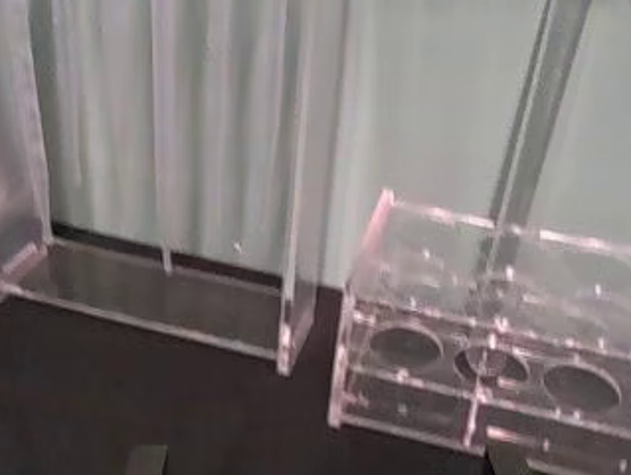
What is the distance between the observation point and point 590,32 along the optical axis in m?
0.310

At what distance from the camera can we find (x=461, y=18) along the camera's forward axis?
0.322 meters

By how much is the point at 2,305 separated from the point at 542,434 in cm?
25.1

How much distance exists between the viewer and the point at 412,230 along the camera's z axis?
36.8 centimetres

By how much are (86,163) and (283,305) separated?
5.71 inches

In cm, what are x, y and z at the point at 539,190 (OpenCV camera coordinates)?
(10.0, -2.1, 35.1)

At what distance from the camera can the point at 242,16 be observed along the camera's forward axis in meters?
0.342

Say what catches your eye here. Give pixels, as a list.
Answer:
- low clear rack (562, 363)

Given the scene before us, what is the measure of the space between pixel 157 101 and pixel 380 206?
119mm

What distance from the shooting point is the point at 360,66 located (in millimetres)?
345

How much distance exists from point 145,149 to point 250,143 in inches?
2.30

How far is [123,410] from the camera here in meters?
0.318

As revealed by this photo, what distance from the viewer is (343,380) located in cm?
32.9

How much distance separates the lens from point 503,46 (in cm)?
32.3

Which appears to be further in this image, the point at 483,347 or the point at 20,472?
the point at 483,347

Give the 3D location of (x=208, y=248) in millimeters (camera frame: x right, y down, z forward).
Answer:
(-57, 6, 415)
